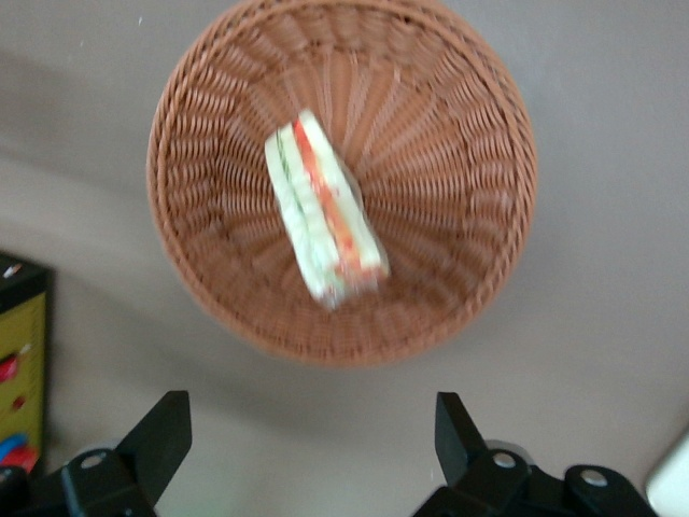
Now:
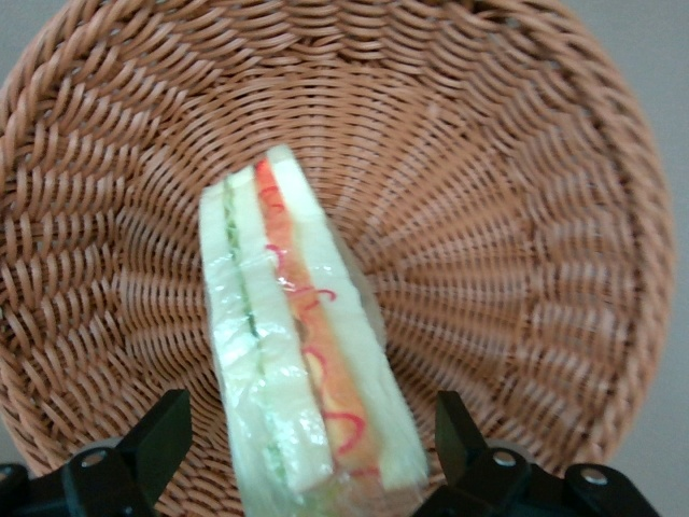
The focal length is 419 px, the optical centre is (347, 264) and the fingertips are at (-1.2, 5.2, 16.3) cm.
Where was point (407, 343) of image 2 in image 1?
[393, 222]
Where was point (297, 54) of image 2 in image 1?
[310, 50]
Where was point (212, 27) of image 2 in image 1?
[261, 45]
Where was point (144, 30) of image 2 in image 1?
[226, 55]
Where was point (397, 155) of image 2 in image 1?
[377, 107]
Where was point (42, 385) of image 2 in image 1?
[194, 258]
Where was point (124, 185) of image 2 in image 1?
[218, 141]
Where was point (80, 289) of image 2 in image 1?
[202, 206]
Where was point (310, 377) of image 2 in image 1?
[328, 226]
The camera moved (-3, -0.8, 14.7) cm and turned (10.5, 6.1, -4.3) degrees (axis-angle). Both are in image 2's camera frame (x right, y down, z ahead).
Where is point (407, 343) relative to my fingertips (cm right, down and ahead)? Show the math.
Same point in image 1: (393, 222)
Lens distortion: small
Without the rotation = (393, 222) rotated by (-10.5, -6.1, 4.3) degrees = (348, 301)
Disparity in x = 348 - 407 = -59 px
Pixels from centre = 348 - 347 = 1 px
Depth = (focal length × move right - pixels from centre × move ahead) / disparity = (419 × (-3) - 1 × 14.7) / (-59) = (-1257 - 14.7) / (-59) = -1271.7 / (-59) = 21.6 cm
Right of the camera = (x - centre x) × depth / focal length = (407 - 347) × 21.6 / 419 = 3.1 cm
Down from the camera = (y - centre y) × depth / focal length = (343 - 264) × 21.6 / 419 = 4.1 cm
Offset = (right, down, depth) - fingertips = (3.1, 4.1, 21.6) - (-1.2, 5.2, 16.3) = (4.3, -1.1, 5.3) cm
Between the fingers? no
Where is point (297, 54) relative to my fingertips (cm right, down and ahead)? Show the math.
Same point in image 1: (310, 50)
Lens distortion: small
Without the rotation = (310, 50) rotated by (-10.5, -6.1, 4.3) degrees = (281, 134)
Disparity in y = 134 - 54 = 80 px
Pixels from centre = 134 - 264 = -130 px
Depth = (focal length × move down - pixels from centre × move ahead) / disparity = (419 × (-0.8) - (-130) × 14.7) / 80 = (-335.2 - (-1911)) / 80 = 1575.8 / 80 = 19.7 cm
Right of the camera = (x - centre x) × depth / focal length = (297 - 347) × 19.7 / 419 = -2.4 cm
Down from the camera = (y - centre y) × depth / focal length = (54 - 264) × 19.7 / 419 = -9.9 cm
Offset = (right, down, depth) - fingertips = (-2.4, -9.9, 19.7) - (-1.2, 5.2, 16.3) = (-1.2, -15.1, 3.4) cm
Between the fingers? no
